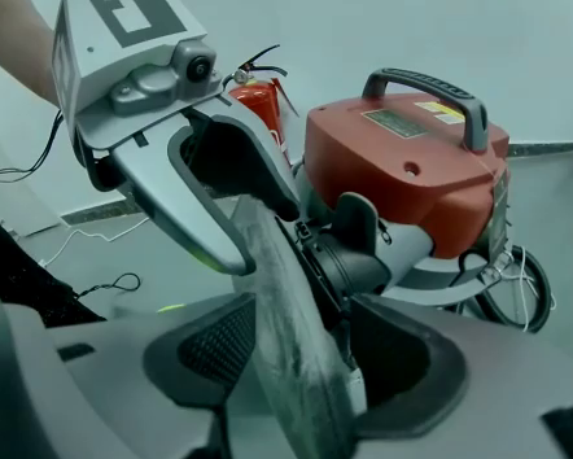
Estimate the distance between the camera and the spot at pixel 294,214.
about 139 millimeters
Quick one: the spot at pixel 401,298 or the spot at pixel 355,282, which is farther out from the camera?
the spot at pixel 401,298
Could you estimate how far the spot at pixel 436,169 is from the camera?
about 104 millimeters
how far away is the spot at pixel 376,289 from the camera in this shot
about 151 millimeters
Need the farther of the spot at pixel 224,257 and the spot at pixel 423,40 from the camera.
the spot at pixel 423,40
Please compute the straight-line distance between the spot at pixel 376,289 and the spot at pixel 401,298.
about 41 millimeters
